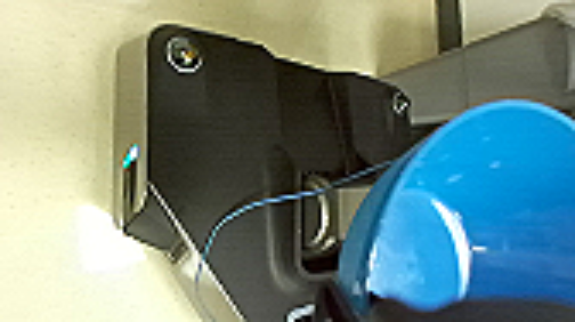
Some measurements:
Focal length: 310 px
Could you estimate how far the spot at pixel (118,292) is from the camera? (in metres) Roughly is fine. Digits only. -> 0.68
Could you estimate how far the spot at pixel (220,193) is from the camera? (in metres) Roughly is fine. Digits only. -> 0.47
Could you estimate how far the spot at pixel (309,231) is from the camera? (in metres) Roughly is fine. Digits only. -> 0.49
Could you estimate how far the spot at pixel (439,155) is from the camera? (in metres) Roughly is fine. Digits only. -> 0.16
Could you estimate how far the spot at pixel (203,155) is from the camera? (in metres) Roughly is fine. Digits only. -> 0.47
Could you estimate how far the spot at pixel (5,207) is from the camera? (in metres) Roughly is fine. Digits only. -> 0.59
